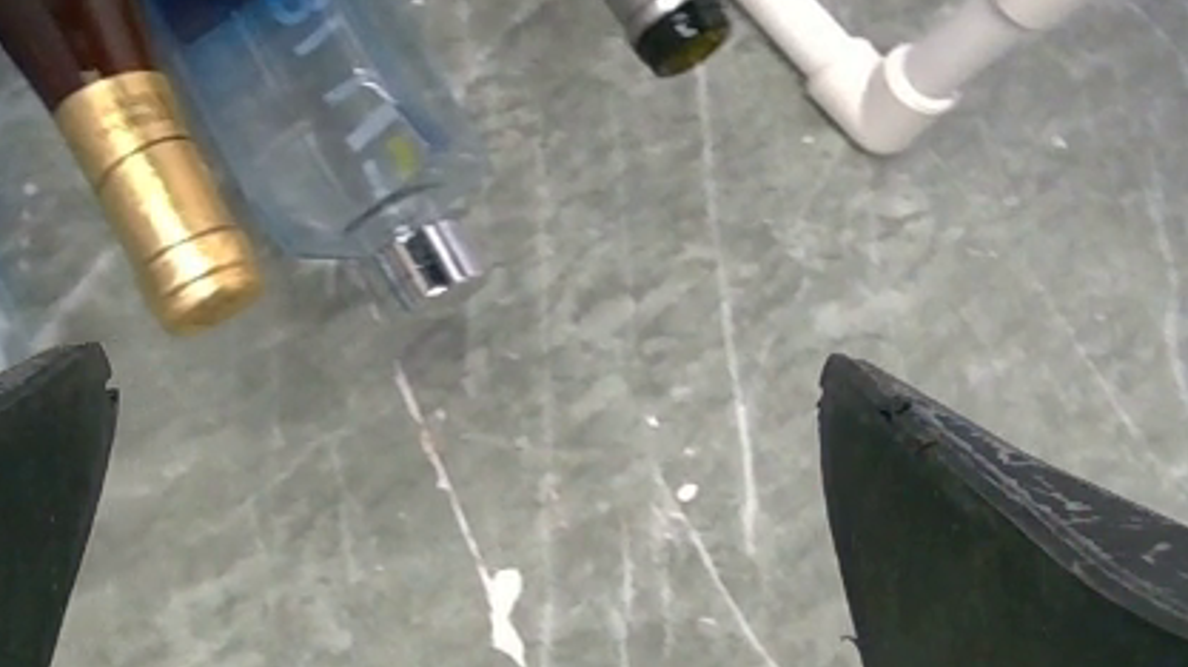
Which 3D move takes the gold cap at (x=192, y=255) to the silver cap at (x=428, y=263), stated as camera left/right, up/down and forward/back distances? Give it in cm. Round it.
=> 5 cm right, 0 cm down and 8 cm forward
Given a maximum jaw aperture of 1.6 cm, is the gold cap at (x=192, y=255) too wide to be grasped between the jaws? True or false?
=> true
